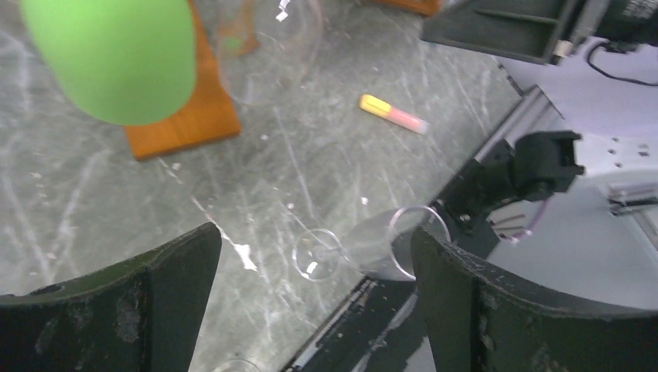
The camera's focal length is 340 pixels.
**Question:** Which is the more distant of point <89, 256> and point <438, 294>?
**Answer:** Point <89, 256>

**Question:** How far from the camera would you say point <112, 26> is in centimeters?
**Answer:** Approx. 15.1 cm

**Question:** Point <327, 35> is how far from the camera in centimeters?
**Answer:** Approx. 50.8 cm

**Question:** What's the spatial distance between point <210, 39> and point <112, 26> in centimeters?
**Answer:** Approx. 31.3 cm

